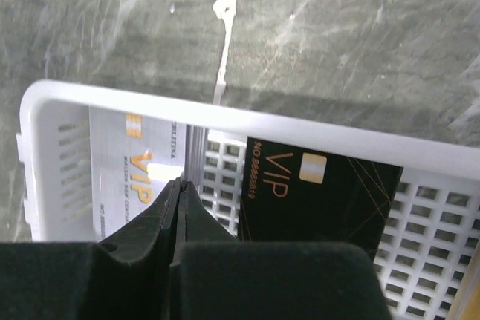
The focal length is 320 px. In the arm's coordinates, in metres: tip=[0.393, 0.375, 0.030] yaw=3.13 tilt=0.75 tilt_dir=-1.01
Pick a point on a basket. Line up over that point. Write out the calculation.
Basket: at (448, 188)
Where the gripper would land: (197, 174)
Error right in the image ≈ 0.103 m
Error up in the image ≈ 0.010 m (as if seen from straight overhead; perspective puts the point's pixel below the landing spot)
Image right, in the arm's axes = (cos(yaw), sin(yaw)) = (cos(3.13), sin(3.13)) = (-1.000, 0.012)
Image up, in the arm's axes = (-sin(yaw), cos(yaw)) = (-0.012, -1.000)
Move = error right × image right + error up × image up = 0.103 × (-1.000, 0.012) + 0.010 × (-0.012, -1.000) = (-0.103, -0.009) m
Target = tip + move = (0.393, 0.375) + (-0.103, -0.009) = (0.290, 0.366) m
Length of the move = √((-0.103)² + (-0.009)²) = 0.103 m
Already lined up (within 0.02 m)? 0.103 ≥ 0.02, so no
